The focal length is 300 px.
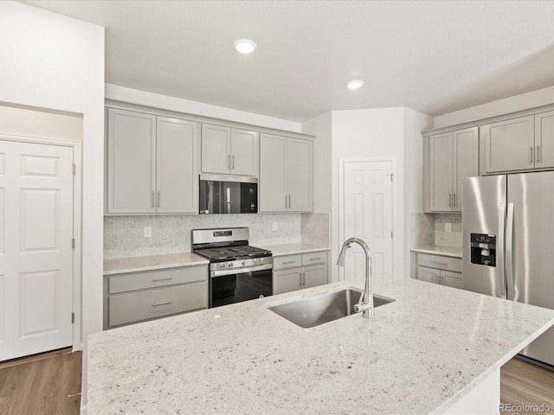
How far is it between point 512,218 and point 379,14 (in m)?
2.12

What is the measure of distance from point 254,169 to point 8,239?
8.00 feet

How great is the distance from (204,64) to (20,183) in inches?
77.1

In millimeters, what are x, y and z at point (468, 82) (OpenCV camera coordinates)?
(1928, -1258, 3029)

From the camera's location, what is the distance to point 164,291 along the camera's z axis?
9.05 ft

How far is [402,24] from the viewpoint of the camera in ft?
6.86

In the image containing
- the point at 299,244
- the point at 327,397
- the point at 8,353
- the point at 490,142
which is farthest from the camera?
the point at 299,244

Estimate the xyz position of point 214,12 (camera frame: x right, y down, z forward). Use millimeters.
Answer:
(-412, -1280, 1976)

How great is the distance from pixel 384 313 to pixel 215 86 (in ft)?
8.86

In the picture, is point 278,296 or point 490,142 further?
point 490,142

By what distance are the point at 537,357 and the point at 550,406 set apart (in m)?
0.63

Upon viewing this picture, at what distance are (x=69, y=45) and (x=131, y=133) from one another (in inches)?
36.0

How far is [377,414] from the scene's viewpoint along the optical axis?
80 cm

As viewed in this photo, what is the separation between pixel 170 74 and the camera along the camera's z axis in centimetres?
288

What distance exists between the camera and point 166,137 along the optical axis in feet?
10.0

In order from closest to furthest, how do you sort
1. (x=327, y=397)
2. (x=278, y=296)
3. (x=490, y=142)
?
(x=327, y=397) < (x=278, y=296) < (x=490, y=142)

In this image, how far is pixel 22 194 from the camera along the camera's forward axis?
8.85 ft

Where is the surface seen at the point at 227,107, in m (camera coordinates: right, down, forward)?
(-0.63, -1.27, 3.82)

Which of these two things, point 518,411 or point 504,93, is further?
point 504,93

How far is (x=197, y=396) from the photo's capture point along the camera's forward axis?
870 millimetres

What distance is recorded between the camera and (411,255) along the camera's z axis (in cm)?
379

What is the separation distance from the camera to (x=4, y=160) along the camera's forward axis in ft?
8.60

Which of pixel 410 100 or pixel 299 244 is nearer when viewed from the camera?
pixel 410 100
